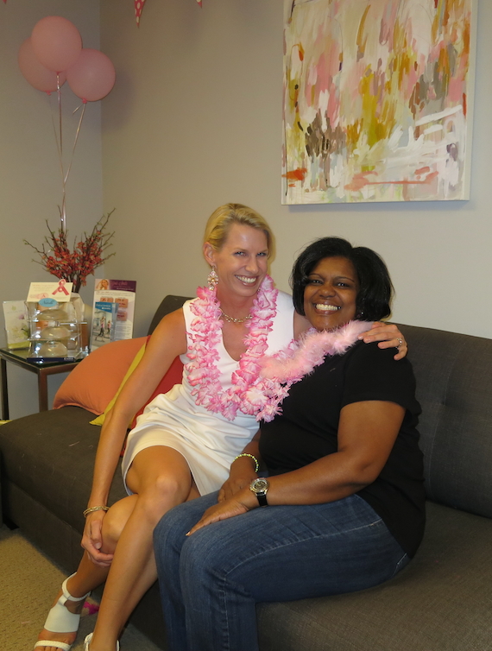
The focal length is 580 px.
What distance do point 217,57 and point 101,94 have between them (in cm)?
79

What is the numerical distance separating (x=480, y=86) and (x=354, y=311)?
2.96 feet

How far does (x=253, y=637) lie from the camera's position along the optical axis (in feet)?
4.15

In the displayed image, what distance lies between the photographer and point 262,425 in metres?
1.66

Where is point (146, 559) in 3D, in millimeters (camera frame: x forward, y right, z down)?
(1506, -258, 606)

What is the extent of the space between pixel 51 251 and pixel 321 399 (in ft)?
8.76

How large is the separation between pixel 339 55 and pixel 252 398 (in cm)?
141

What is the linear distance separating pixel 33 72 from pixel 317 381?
2609mm

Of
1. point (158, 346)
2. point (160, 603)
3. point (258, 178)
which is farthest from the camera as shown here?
point (258, 178)

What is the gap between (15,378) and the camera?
142 inches

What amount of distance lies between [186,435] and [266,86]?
1682mm

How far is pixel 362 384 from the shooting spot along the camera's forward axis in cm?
138

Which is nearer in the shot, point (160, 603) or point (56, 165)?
point (160, 603)

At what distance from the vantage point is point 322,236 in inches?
97.6

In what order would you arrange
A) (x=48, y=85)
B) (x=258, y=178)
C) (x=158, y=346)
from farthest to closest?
1. (x=48, y=85)
2. (x=258, y=178)
3. (x=158, y=346)

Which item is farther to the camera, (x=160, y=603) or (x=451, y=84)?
(x=451, y=84)

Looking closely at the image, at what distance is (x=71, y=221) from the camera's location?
3752mm

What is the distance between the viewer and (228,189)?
2.93m

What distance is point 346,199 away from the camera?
2.29 metres

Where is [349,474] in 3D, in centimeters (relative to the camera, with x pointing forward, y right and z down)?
(133, 23, 34)

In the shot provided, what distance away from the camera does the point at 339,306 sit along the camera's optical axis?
160cm

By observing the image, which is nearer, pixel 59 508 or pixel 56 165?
pixel 59 508

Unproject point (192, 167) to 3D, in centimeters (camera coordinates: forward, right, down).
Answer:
(312, -29, -85)
